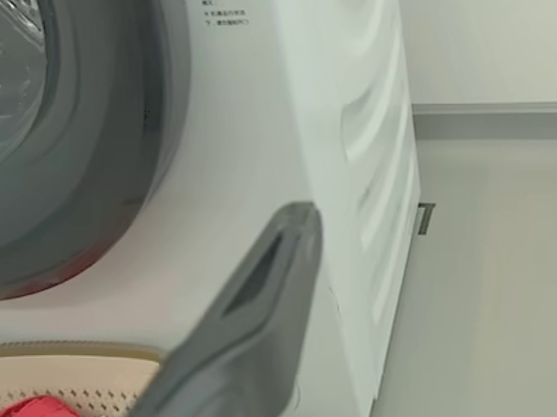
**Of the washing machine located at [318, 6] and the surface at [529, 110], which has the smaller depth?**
The washing machine located at [318, 6]

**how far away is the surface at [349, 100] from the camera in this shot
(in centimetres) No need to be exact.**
61 centimetres

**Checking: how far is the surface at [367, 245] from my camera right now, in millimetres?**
667 millimetres

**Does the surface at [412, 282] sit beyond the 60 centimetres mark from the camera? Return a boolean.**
True

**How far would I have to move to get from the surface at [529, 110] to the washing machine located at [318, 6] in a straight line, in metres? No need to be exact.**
0.66 metres

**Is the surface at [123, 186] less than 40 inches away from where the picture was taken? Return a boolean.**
True

